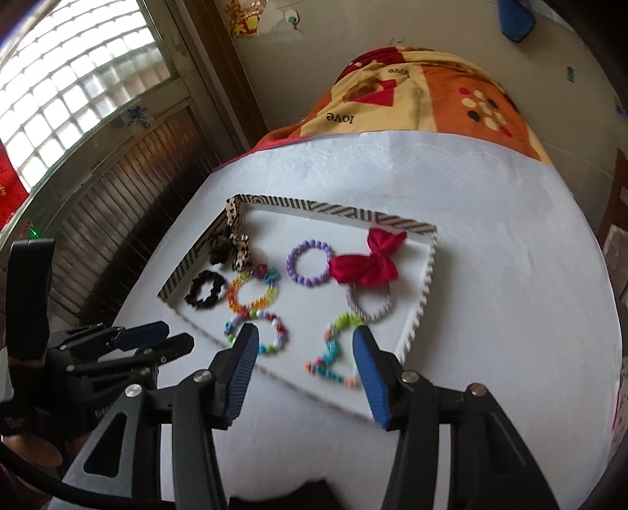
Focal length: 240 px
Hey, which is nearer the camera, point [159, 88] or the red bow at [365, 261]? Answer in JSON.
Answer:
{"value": "red bow at [365, 261]"}
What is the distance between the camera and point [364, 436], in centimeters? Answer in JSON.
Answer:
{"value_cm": 18.2}
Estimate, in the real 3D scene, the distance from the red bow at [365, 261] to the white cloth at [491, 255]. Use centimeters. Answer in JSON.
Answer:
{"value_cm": 18.1}
